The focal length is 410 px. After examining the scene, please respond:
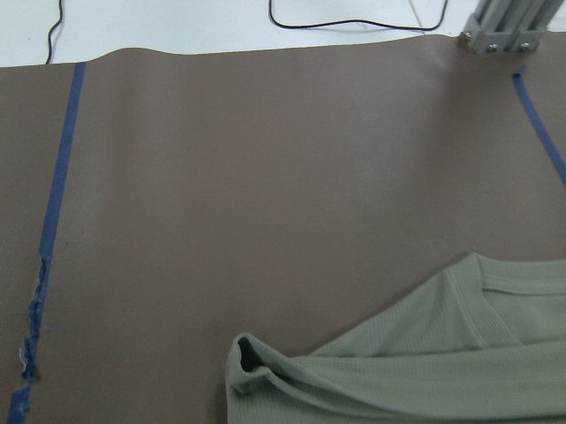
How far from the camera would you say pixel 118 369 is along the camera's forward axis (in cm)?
25.0

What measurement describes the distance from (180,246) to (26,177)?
0.458 feet

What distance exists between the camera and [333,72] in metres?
0.383

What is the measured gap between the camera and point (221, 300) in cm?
27.3

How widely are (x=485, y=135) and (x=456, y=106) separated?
1.48 inches

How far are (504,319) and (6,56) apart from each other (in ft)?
2.104

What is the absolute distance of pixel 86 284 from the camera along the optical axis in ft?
0.907

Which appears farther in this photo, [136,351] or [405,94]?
[405,94]

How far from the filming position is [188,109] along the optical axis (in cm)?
35.7

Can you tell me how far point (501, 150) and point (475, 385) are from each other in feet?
0.633

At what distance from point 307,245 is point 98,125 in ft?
0.672

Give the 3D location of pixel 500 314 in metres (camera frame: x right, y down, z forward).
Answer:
(0.143, 0.066, 0.270)

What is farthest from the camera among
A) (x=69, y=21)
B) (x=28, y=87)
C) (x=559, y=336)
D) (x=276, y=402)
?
(x=69, y=21)

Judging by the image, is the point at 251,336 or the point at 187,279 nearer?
the point at 251,336

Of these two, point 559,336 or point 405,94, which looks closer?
point 559,336

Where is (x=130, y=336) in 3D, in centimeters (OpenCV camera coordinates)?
(-9.7, 7.7, 26.0)

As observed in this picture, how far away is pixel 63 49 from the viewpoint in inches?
21.55

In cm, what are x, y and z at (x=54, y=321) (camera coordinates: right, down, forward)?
(-14.7, 6.9, 26.4)

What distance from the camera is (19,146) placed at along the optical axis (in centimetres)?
33.4

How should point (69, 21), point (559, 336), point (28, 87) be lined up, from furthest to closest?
1. point (69, 21)
2. point (28, 87)
3. point (559, 336)

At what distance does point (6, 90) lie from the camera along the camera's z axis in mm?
365

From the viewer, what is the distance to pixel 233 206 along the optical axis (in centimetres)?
31.0

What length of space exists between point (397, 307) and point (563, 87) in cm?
27.9
